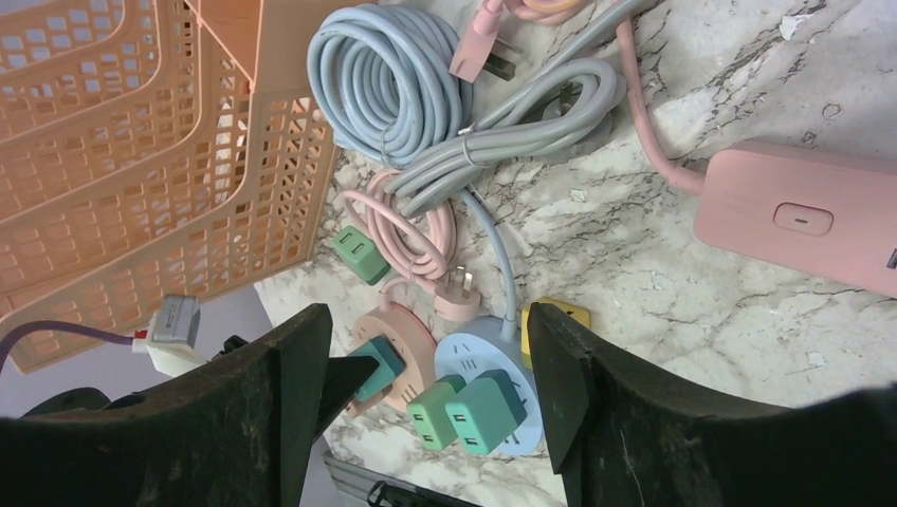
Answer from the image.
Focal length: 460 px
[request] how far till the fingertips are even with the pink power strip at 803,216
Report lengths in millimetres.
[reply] 41 millimetres
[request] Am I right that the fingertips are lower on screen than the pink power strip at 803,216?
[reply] Yes
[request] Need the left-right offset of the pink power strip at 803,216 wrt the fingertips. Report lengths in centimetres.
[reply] Right 14.3 centimetres
